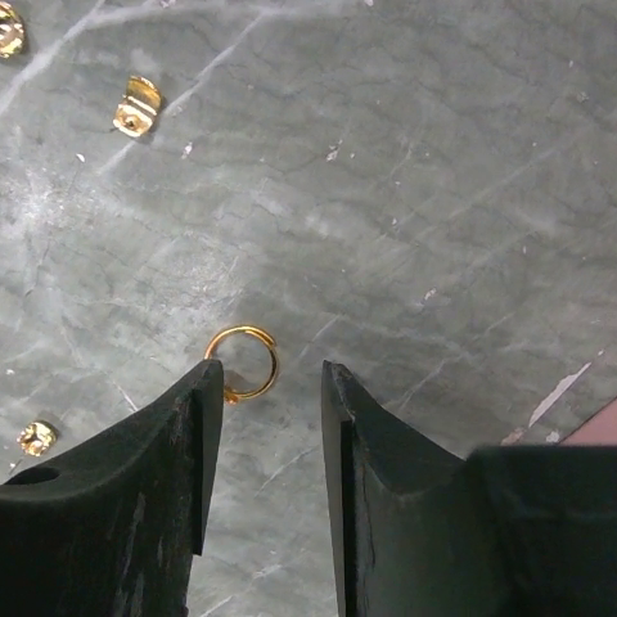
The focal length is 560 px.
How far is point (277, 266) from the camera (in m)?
0.16
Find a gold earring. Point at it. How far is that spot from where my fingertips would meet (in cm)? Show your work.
Where the fingertips would meet: at (271, 376), depth ≈ 14.9 cm
Gold earring: at (140, 103), depth ≈ 14.1 cm
Ahead = object depth − fingertip depth = 14.1 − 14.9 = -0.8 cm
Right of the fingertips ≈ -3.3 cm
Down from the fingertips ≈ -7.0 cm
Total distance = √(ahead² + right² + down²) = √((-0.8)² + (-3.3)² + (-7.0)²) = 7.8 cm
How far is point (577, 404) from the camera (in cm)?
16.2
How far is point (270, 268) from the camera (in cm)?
15.6
